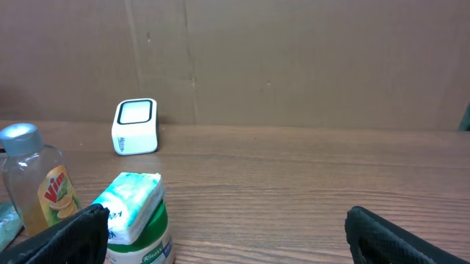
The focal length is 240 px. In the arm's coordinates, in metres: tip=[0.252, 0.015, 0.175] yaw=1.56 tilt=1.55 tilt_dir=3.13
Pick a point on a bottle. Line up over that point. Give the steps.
Bottle: pixel (37, 180)
Going straight down, the gripper lands: below the picture
Gap right in the picture ≈ -0.210 m
Gap up in the picture ≈ 0.133 m
Picture right, in the arm's axes = (cos(yaw), sin(yaw)) = (cos(1.56), sin(1.56)) = (0.011, 1.000)
Picture up, in the arm's axes = (-sin(yaw), cos(yaw)) = (-1.000, 0.011)
Move = gap right × picture right + gap up × picture up = -0.210 × (0.011, 1.000) + 0.133 × (-1.000, 0.011) = (-0.135, -0.209) m
New position = tip + move = (0.252, 0.015) + (-0.135, -0.209) = (0.117, -0.194) m
Length of the move = √((-0.135)² + (-0.209)²) = 0.249 m
Lined up before moving (within 0.02 m)? 0.249 ≥ 0.02, so no
